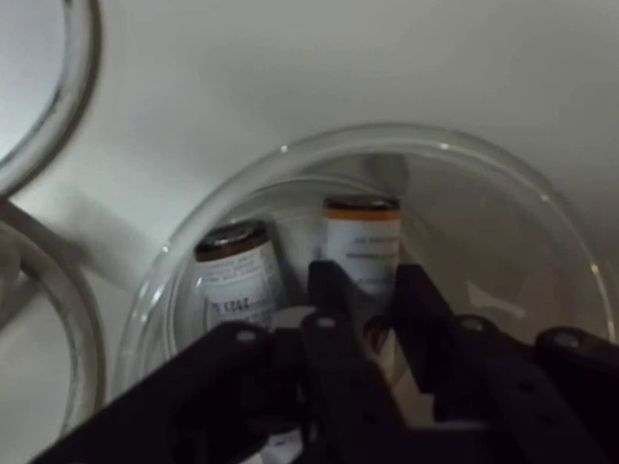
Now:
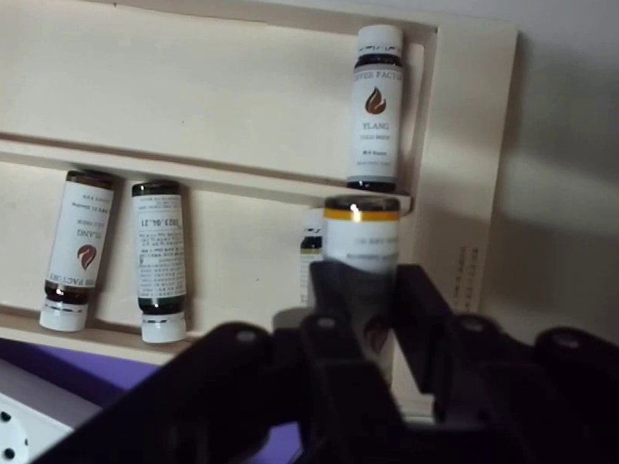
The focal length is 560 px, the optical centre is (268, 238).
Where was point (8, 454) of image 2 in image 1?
out of view
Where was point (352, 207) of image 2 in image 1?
moved
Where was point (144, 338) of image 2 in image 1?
out of view
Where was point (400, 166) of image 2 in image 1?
out of view
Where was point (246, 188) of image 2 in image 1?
out of view
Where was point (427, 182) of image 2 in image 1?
out of view
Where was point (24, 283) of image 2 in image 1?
out of view
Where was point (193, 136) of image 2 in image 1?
out of view
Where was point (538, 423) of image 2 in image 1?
on the gripper
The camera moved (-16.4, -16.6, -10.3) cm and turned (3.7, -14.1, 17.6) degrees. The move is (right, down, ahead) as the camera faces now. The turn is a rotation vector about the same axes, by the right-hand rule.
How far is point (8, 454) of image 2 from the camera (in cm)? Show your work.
Same point in image 1: out of view, so can't triangulate
Estimated depth ≈ 27.9 cm
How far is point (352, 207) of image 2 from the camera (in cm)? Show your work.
Same point in image 1: it moved, so can't triangulate
Estimated depth ≈ 15.8 cm
